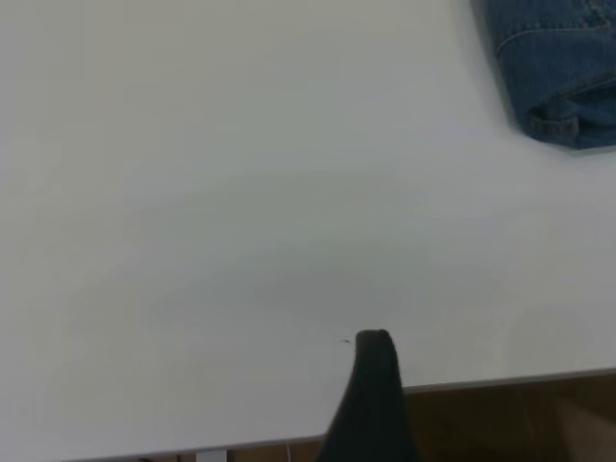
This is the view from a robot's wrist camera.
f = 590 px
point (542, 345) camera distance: 39 centimeters
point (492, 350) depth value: 39 centimeters
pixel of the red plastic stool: not in this picture
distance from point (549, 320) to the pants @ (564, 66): 21 centimeters
